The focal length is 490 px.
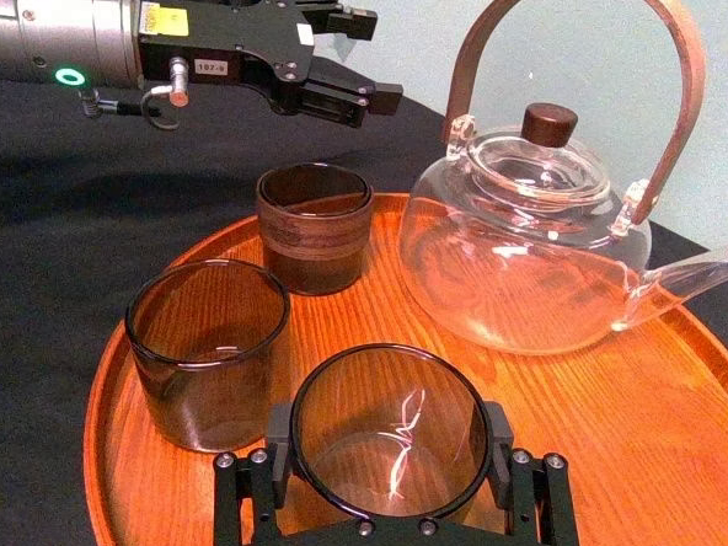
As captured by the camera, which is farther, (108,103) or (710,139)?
(710,139)

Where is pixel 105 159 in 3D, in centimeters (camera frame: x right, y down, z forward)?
(-23.7, -10.4, 44.3)

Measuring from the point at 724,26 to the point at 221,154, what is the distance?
42.2 centimetres

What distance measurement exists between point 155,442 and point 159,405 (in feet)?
0.101

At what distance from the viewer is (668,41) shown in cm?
37.8

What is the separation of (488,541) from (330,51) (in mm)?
794

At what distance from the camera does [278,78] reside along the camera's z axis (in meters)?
0.269

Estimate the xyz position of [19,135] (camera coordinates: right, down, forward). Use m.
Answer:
(-0.334, -0.133, 0.469)

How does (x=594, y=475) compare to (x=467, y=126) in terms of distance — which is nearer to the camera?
(x=594, y=475)

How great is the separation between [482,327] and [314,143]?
1.031 feet

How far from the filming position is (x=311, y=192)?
12.51 inches

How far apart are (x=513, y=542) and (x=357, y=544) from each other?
0.041 metres

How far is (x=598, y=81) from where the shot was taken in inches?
17.10

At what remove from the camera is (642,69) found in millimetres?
400

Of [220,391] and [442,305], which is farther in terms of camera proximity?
[442,305]

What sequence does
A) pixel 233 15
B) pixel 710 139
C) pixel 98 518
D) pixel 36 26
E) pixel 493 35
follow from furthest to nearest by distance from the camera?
pixel 493 35
pixel 710 139
pixel 233 15
pixel 36 26
pixel 98 518

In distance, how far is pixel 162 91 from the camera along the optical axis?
10.12 inches

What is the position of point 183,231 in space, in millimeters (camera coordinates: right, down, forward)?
(-132, -30, 356)

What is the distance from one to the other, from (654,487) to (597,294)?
3.58 inches

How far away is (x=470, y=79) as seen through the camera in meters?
0.276

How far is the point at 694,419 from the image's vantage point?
0.242m

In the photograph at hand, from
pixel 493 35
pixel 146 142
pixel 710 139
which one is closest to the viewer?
pixel 710 139

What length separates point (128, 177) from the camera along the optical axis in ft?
1.365
